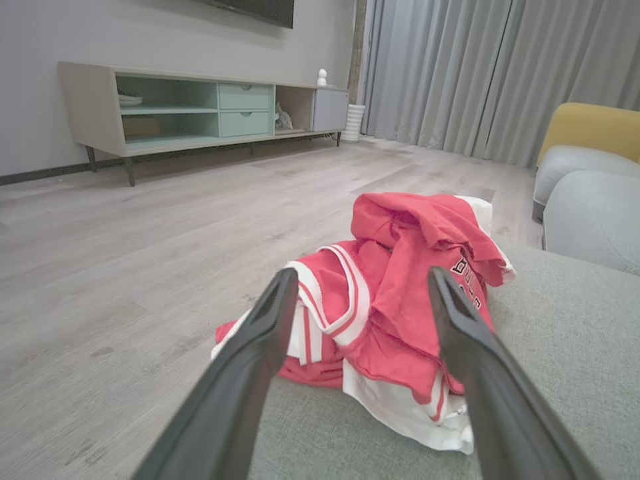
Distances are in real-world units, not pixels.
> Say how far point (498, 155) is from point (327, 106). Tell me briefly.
Around 1.99 m.
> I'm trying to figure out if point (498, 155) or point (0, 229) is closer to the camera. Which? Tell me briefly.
Going with point (0, 229).
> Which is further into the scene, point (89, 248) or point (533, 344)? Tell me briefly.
My answer is point (89, 248).
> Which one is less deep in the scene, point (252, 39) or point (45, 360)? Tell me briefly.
Point (45, 360) is nearer.
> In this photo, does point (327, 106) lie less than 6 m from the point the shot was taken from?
Yes.
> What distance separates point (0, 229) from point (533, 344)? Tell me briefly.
Roughly 1.60 m.
